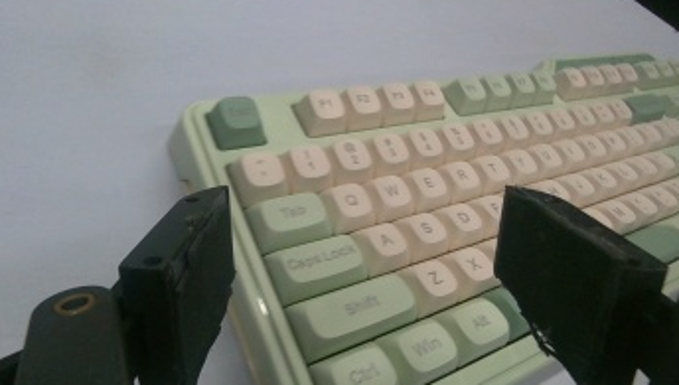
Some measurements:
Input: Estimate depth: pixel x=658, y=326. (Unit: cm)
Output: around 6.8 centimeters
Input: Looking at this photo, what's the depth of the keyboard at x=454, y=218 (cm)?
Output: around 16.7 centimeters
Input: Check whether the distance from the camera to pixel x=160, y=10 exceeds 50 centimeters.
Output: no
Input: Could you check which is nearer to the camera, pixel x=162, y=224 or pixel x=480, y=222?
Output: pixel x=162, y=224
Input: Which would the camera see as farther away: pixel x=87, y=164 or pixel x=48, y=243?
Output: pixel x=87, y=164
